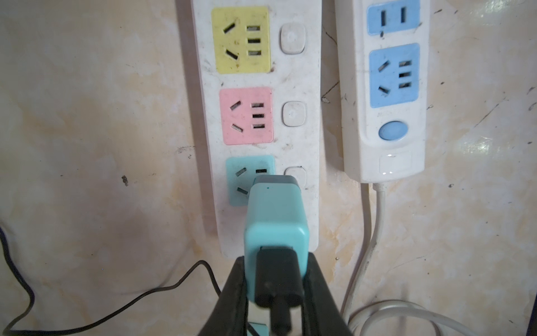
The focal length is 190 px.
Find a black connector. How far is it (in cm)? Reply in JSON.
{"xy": [278, 279], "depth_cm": 6.2}
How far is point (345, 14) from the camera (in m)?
0.124
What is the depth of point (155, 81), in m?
0.144
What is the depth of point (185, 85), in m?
0.146
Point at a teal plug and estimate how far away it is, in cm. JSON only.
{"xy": [277, 223], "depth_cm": 7.2}
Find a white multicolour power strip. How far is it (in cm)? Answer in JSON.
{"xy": [258, 40], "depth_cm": 11.4}
